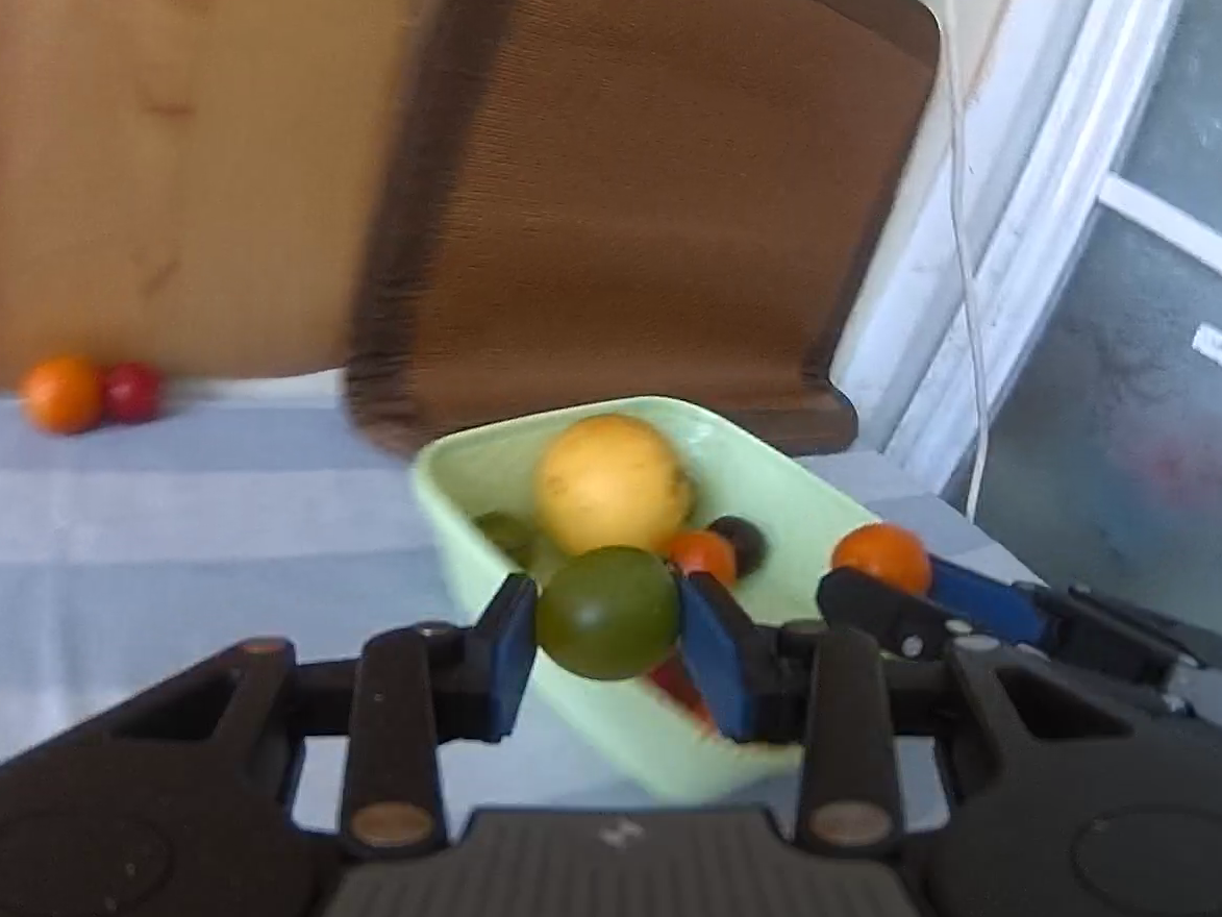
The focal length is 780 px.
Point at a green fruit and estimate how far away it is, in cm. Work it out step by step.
Pixel: (607, 613)
Edge pixels: (607, 682), (609, 546)
Size in pixels = sqrt((609 - 607)**2 + (682 - 546)**2) = 136 px
True size ~ 2.6 cm
Depth = focal length * true size / size in pixels = 780 * 2.6 / 136 = 14.9 cm
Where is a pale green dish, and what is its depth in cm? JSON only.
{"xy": [570, 704], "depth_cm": 24.2}
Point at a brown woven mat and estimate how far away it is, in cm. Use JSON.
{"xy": [654, 165], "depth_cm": 41.1}
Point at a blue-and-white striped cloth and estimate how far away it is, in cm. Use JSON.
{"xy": [81, 581], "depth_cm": 22.1}
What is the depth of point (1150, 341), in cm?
46.3
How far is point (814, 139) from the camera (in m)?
0.46
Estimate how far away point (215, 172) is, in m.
0.30
